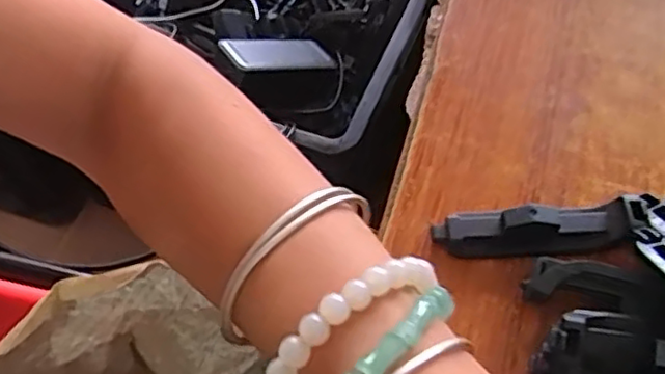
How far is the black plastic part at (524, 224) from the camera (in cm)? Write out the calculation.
Edges: (430, 234), (641, 220)
Real size: about 7.9 cm
Apparent size = sqrt((641 - 430)^2 + (234 - 220)^2) = 211 px
Focal length: about 670 px
Depth = focal length * real size / apparent size = 670 * 7.9 / 211 = 25.1 cm
